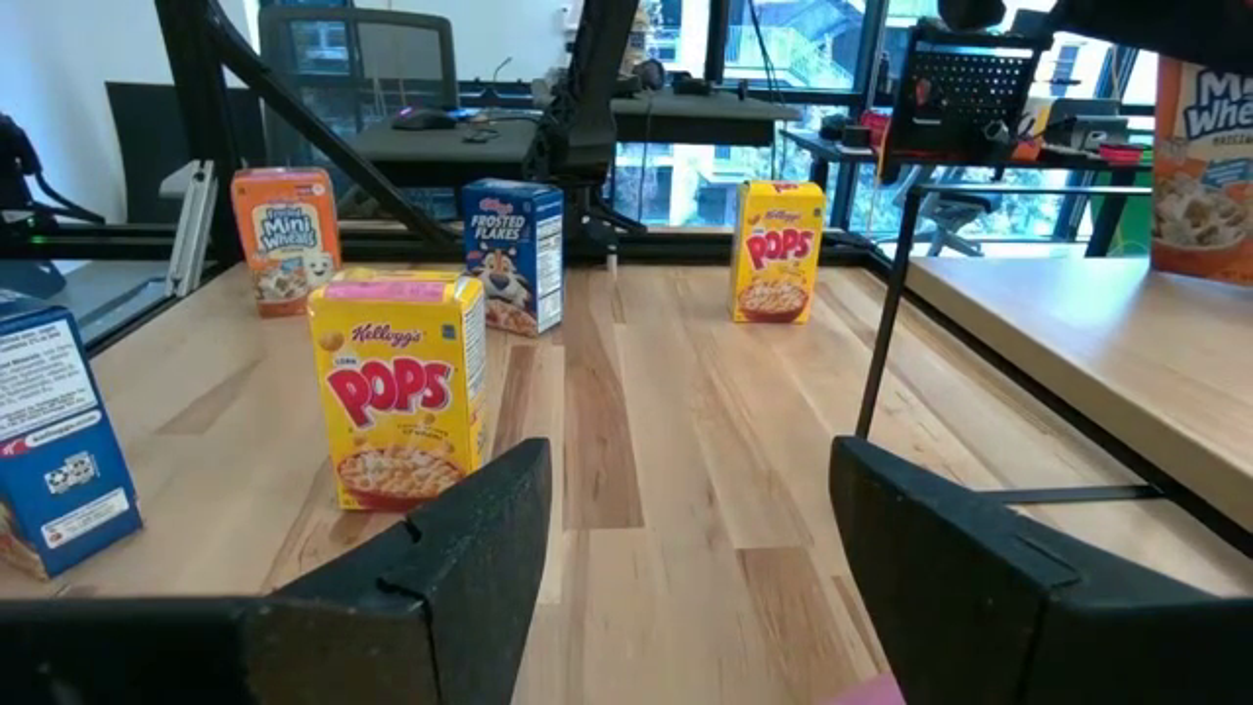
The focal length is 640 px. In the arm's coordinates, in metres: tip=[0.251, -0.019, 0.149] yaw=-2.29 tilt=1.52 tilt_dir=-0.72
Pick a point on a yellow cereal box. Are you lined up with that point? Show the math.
Yellow cereal box: at (398, 331)
Going straight down, the gripper lands: below the image
Gap right in the image ≈ -0.122 m
Gap up in the image ≈ 0.185 m
Image right, in the arm's axes = (cos(yaw), sin(yaw)) = (cos(-2.29), sin(-2.29)) = (-0.659, -0.752)
Image up, in the arm's axes = (-sin(yaw), cos(yaw)) = (0.752, -0.659)
Move = gap right · image right + gap up · image up = -0.122 · (-0.659, -0.752) + 0.185 · (0.752, -0.659) = (0.220, -0.030) m
Target = tip + move = (0.251, -0.019) + (0.220, -0.030) = (0.471, -0.049) m
Length of the move = √(0.220² + (-0.030)²) = 0.222 m
Lined up (within 0.02 m)? 0.222 ≥ 0.02, so no
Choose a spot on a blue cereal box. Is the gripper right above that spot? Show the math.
Blue cereal box: at (67, 490)
Going straight down, the gripper lands: below the image
Gap right in the image ≈ -0.265 m
Gap up in the image ≈ 0.143 m
Image right, in the arm's axes = (cos(yaw), sin(yaw)) = (cos(-2.29), sin(-2.29)) = (-0.659, -0.752)
Image up, in the arm's axes = (-sin(yaw), cos(yaw)) = (0.752, -0.659)
Move = gap right · image right + gap up · image up = -0.265 · (-0.659, -0.752) + 0.143 · (0.752, -0.659) = (0.282, 0.105) m
Target = tip + move = (0.251, -0.019) + (0.282, 0.105) = (0.533, 0.086) m
Length of the move = √(0.282² + 0.105²) = 0.301 m
Lined up (within 0.02 m)? 0.301 ≥ 0.02, so no
